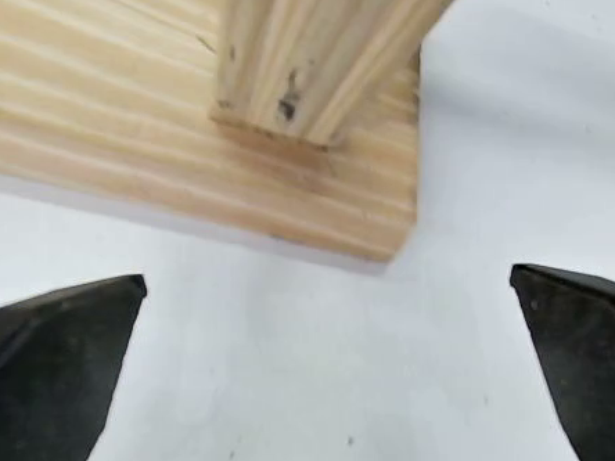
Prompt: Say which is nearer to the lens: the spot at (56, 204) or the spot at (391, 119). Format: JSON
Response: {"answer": "spot at (56, 204)"}

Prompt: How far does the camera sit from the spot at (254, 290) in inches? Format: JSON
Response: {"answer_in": 5.3}

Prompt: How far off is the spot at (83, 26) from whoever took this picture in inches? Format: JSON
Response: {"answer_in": 5.4}

